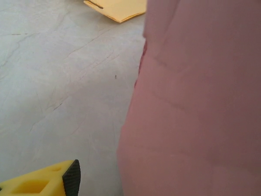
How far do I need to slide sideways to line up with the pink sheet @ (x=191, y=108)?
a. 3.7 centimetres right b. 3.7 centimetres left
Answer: a.
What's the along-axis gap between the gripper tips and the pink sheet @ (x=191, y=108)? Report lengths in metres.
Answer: 0.012 metres
